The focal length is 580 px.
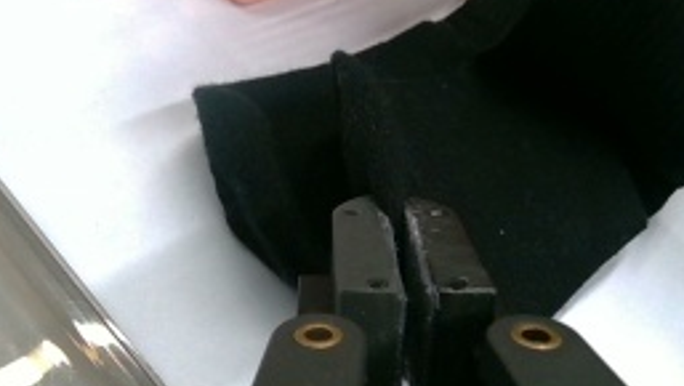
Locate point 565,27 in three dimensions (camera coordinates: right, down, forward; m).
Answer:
(0.071, -0.053, 0.190)

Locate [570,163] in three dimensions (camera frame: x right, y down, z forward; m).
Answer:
(0.073, -0.009, 0.187)

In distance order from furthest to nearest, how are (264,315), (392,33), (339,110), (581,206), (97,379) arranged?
(392,33)
(581,206)
(339,110)
(264,315)
(97,379)

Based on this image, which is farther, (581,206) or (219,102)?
(581,206)

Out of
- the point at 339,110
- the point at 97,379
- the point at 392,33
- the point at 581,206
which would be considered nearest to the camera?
the point at 97,379

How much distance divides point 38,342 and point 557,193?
146 millimetres

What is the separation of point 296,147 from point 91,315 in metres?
0.063

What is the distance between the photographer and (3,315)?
0.352ft

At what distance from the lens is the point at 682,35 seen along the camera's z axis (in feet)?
0.583

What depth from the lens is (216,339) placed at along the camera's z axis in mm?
124

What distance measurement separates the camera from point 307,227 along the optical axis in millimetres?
132

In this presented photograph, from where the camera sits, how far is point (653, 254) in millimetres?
202

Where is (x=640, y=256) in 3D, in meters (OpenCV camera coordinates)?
(0.102, 0.022, 0.198)

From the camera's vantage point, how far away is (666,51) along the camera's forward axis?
0.591 feet

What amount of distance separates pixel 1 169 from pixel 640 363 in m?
0.179

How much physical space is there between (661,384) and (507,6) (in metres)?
0.153

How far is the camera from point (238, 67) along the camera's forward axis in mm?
174

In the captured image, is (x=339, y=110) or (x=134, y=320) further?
(x=339, y=110)

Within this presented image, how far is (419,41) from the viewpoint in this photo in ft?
0.680

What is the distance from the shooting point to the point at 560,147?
19.0 cm

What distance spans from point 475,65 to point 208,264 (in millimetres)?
125

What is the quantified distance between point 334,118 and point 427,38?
2.64 inches

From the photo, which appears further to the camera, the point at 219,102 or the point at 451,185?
the point at 451,185
